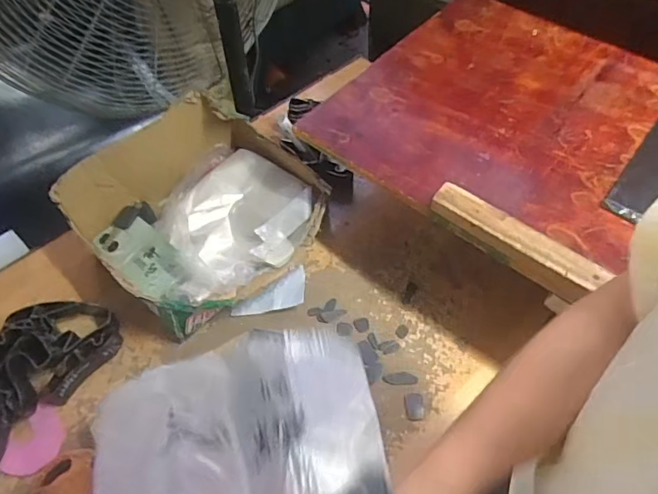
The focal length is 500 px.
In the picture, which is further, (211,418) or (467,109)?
(467,109)

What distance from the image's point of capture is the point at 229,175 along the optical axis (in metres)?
0.78

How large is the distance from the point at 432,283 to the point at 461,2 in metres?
0.46

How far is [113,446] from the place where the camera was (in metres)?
0.39

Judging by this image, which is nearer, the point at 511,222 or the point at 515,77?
the point at 511,222

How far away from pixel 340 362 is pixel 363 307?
246mm

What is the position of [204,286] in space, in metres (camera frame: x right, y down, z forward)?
(-0.162, 0.051, 0.647)

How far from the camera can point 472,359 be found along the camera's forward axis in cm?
63.3

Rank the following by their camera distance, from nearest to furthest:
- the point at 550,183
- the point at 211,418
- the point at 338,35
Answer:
the point at 211,418 < the point at 550,183 < the point at 338,35

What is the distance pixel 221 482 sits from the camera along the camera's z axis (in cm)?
35.9

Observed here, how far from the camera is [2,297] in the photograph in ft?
2.42

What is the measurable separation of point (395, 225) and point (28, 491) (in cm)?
57.2

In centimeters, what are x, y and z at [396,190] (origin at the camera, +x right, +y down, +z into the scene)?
(8.3, -6.9, 60.8)

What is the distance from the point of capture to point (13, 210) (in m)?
1.12

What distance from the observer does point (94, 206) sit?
0.70m

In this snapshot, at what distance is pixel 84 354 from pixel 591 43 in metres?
0.82

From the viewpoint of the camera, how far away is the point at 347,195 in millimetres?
794

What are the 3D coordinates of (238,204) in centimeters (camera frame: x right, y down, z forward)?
(-13.8, -6.5, 75.8)

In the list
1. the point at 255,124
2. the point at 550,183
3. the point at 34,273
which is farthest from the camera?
the point at 255,124

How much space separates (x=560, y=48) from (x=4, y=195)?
3.719 ft

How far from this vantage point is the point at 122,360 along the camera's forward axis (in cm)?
64.5

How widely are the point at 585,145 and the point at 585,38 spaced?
0.21 m

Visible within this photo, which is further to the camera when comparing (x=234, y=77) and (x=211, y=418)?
(x=234, y=77)
